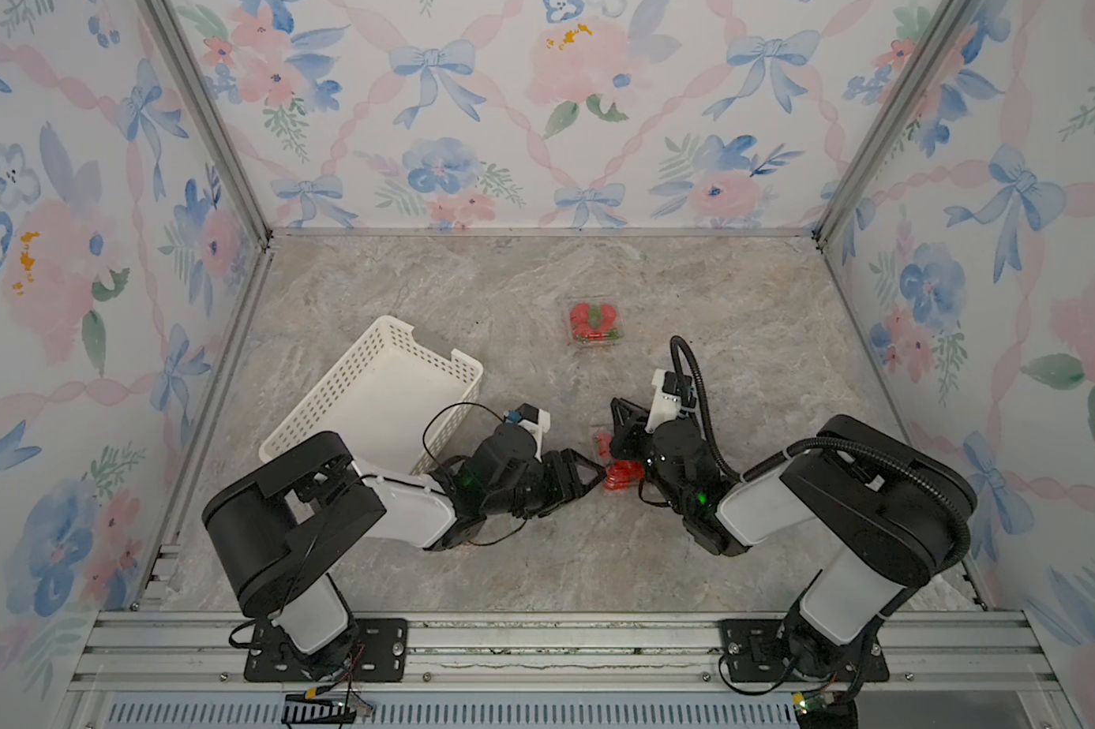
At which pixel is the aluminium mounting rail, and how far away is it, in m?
(484, 677), 0.748 m
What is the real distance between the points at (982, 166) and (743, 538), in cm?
65.4
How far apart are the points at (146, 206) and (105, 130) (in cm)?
11.7
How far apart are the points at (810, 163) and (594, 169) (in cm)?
41.5
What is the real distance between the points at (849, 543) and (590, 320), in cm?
59.8
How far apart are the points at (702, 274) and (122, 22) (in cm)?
105.1
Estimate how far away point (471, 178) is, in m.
1.166
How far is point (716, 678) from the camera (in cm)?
73.8
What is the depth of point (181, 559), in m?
0.836
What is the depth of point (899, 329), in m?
1.047
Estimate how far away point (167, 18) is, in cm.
89.0
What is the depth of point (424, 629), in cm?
78.8
